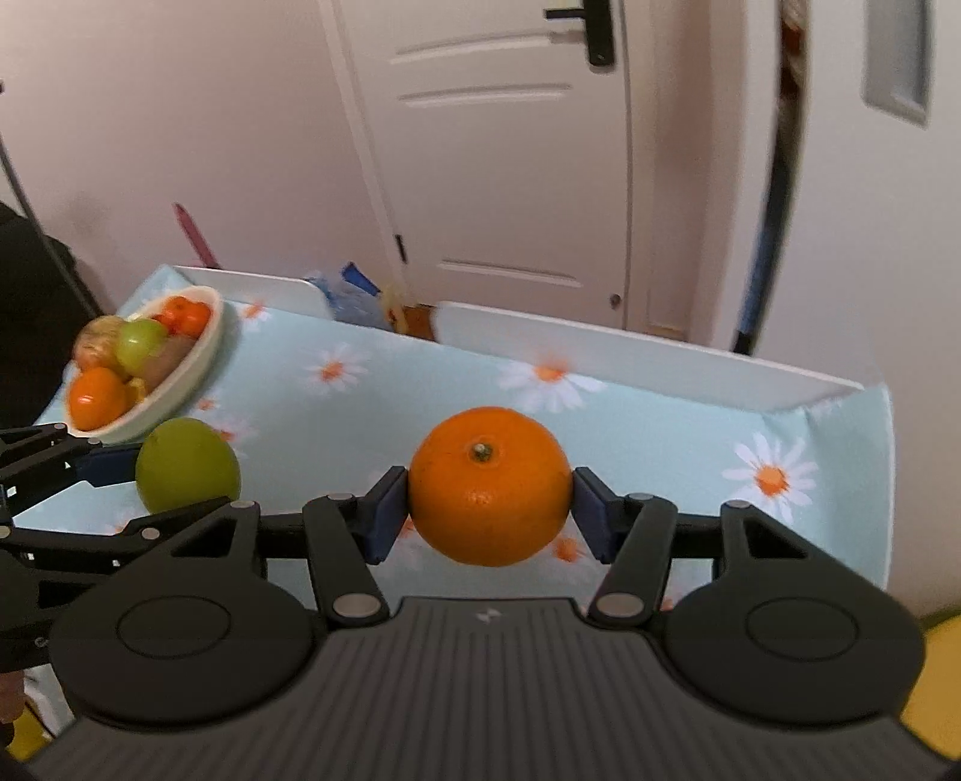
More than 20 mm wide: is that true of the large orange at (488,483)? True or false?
true
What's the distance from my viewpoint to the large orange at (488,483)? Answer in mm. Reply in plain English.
119 mm, roughly.
